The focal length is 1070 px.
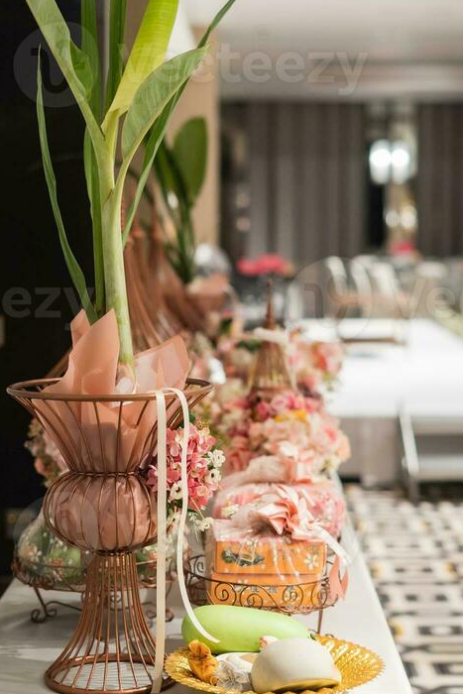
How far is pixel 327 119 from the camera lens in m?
12.5

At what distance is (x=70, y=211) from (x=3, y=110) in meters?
0.30

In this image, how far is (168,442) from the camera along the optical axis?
1353 mm

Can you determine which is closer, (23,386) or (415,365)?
(23,386)

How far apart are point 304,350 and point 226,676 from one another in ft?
3.88

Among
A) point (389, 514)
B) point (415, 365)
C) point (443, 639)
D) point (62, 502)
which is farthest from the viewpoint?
point (415, 365)

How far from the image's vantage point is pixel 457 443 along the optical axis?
4.97 metres

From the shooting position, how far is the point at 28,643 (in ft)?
5.00

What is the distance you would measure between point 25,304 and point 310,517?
4.00 ft

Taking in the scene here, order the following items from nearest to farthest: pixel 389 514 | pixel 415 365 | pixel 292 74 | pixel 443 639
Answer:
pixel 443 639 < pixel 389 514 < pixel 415 365 < pixel 292 74

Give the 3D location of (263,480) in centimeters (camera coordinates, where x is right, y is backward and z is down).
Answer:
(5, -177, 22)

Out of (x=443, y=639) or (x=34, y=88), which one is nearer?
(x=34, y=88)

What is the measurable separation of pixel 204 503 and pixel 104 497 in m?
0.14

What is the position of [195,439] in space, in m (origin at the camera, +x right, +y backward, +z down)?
(-0.05, -1.37, 0.12)

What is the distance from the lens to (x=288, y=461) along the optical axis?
177 cm

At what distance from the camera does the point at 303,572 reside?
4.92ft

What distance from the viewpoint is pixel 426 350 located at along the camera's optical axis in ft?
23.7

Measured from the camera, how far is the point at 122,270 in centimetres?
142

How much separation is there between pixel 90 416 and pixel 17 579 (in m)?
0.57

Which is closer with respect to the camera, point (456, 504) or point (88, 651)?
point (88, 651)

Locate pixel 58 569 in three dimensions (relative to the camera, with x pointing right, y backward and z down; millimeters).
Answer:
(-256, -1598, 330)

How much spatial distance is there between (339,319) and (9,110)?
627 cm

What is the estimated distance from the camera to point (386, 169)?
1259 cm
